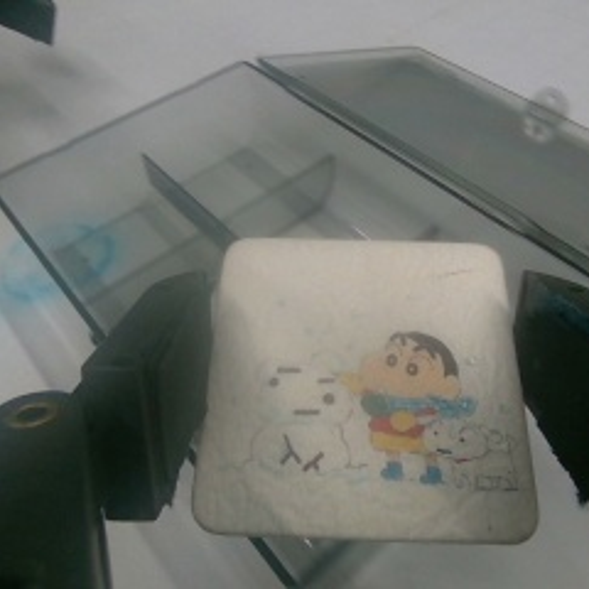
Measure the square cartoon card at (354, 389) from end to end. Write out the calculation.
Actual size ≈ 5.2 cm
Edges: (210, 385), (519, 394)
Size in pixels = √((519 − 210)² + (394 − 385)²) = 309 px
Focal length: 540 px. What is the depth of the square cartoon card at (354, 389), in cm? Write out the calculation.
Depth = focal length × actual size ÷ size in pixels = 540 × 5.2 ÷ 309 = 9.1 cm
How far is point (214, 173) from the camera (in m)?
0.263
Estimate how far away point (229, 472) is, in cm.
8.4
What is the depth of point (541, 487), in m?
0.167
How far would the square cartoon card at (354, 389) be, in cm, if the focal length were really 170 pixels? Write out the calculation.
Depth = focal length × actual size ÷ size in pixels = 170 × 5.2 ÷ 309 = 2.9 cm
